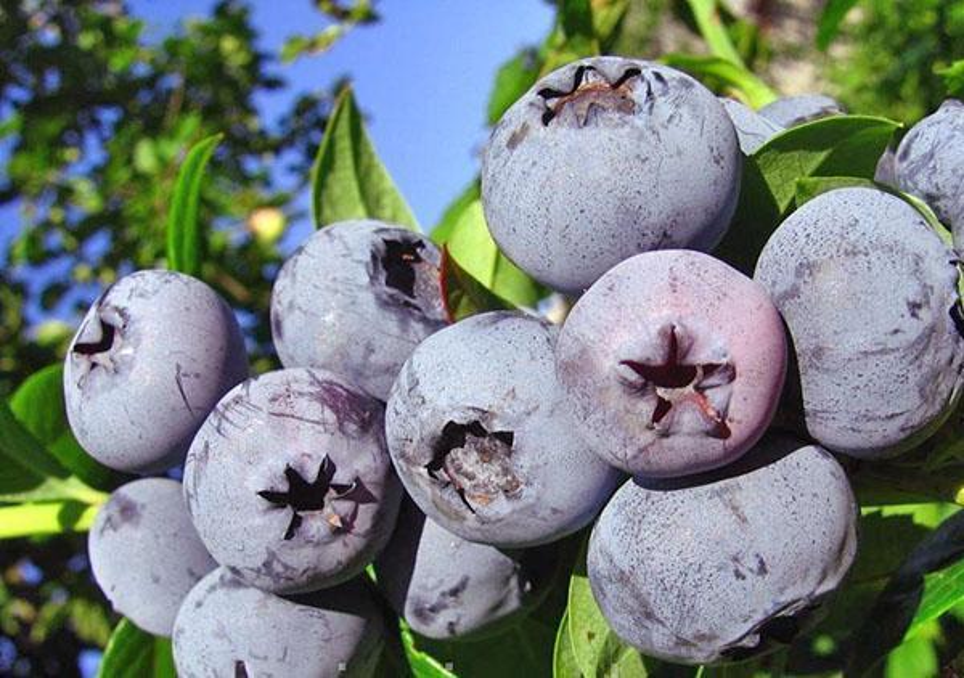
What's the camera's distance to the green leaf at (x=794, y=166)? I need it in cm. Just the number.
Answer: 11.4
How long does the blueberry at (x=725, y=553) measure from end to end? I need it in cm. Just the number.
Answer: 1.7
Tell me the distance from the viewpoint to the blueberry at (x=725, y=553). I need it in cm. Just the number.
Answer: 10.2
